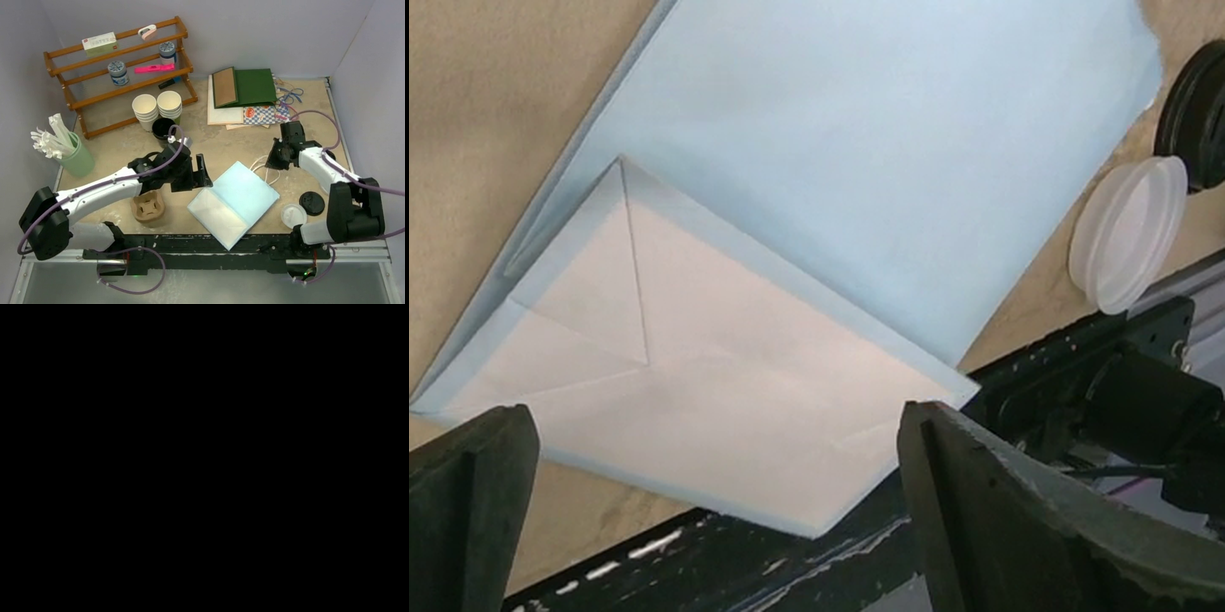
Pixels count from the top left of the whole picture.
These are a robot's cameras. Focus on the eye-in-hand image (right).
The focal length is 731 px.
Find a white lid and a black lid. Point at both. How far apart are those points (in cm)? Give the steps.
White lid: at (1132, 232), depth ≈ 39.3 cm
Black lid: at (1211, 110), depth ≈ 39.9 cm
Difference in the image plane ≈ 8.3 cm
Depth difference = 39.9 - 39.3 = 0.6 cm
Total distance = sqrt(difference in the image plane^2 + depth difference^2) = sqrt(8.3^2 + 0.6^2) = 8.3 cm
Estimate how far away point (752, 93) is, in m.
0.251
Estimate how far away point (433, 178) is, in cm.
20.5
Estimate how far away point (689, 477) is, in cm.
29.0
